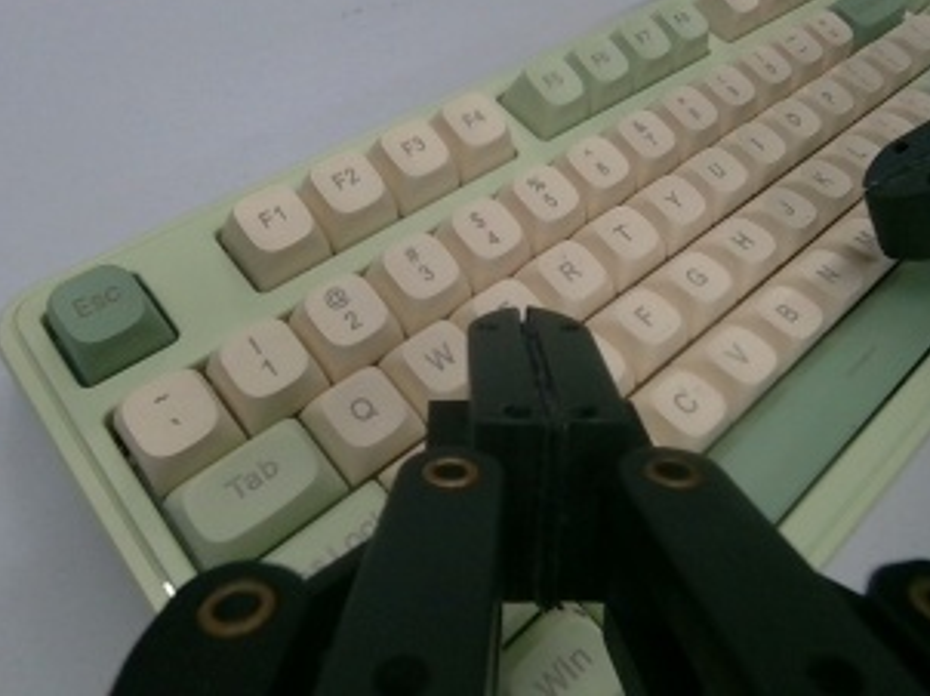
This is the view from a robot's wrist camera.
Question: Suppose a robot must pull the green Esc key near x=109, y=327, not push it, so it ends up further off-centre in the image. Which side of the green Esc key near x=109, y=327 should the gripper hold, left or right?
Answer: left

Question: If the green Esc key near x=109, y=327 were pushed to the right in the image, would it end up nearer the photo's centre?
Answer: yes

